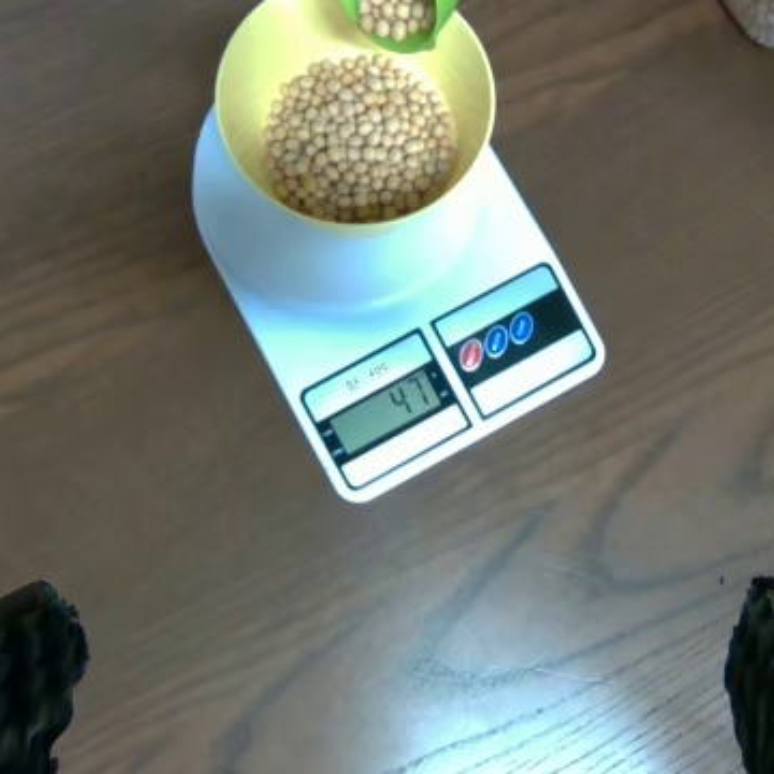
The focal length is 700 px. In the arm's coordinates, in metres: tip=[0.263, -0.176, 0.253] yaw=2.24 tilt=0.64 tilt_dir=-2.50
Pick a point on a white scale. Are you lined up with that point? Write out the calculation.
White scale: at (418, 366)
Where the gripper would land if it went straight down: (394, 549)
Error right in the picture ≈ 0.010 m
Error up in the picture ≈ 0.089 m
Picture right, in the arm's axes = (cos(yaw), sin(yaw)) = (cos(2.24), sin(2.24)) = (-0.620, 0.784)
Picture up, in the arm's axes = (-sin(yaw), cos(yaw)) = (-0.784, -0.620)
Move = error right · picture right + error up · picture up = 0.010 · (-0.620, 0.784) + 0.089 · (-0.784, -0.620) = (-0.076, -0.047) m
Target = tip + move = (0.263, -0.176) + (-0.076, -0.047) = (0.187, -0.223) m
Length of the move = √((-0.076)² + (-0.047)²) = 0.089 m
Lined up (within 0.02 m)? 0.089 ≥ 0.02, so no
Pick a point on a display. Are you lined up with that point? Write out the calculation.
Display: at (375, 418)
Where the gripper would land if it went straight down: (394, 549)
Error right in the picture ≈ -0.010 m
Error up in the picture ≈ 0.063 m
Picture right, in the arm's axes = (cos(yaw), sin(yaw)) = (cos(2.24), sin(2.24)) = (-0.620, 0.784)
Picture up, in the arm's axes = (-sin(yaw), cos(yaw)) = (-0.784, -0.620)
Move = error right · picture right + error up · picture up = -0.010 · (-0.620, 0.784) + 0.063 · (-0.784, -0.620) = (-0.043, -0.047) m
Target = tip + move = (0.263, -0.176) + (-0.043, -0.047) = (0.220, -0.223) m
Length of the move = √((-0.043)² + (-0.047)²) = 0.064 m
Lined up (within 0.02 m)? 0.064 ≥ 0.02, so no
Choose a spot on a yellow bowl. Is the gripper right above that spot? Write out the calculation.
Yellow bowl: at (256, 67)
Where the gripper would land if it went straight down: (394, 549)
Error right in the picture ≈ -0.066 m
Error up in the picture ≈ 0.216 m
Picture right, in the arm's axes = (cos(yaw), sin(yaw)) = (cos(2.24), sin(2.24)) = (-0.620, 0.784)
Picture up, in the arm's axes = (-sin(yaw), cos(yaw)) = (-0.784, -0.620)
Move = error right · picture right + error up · picture up = -0.066 · (-0.620, 0.784) + 0.216 · (-0.784, -0.620) = (-0.128, -0.186) m
Target = tip + move = (0.263, -0.176) + (-0.128, -0.186) = (0.135, -0.362) m
Length of the move = √((-0.128)² + (-0.186)²) = 0.226 m
Lined up (within 0.02 m)? 0.226 ≥ 0.02, so no
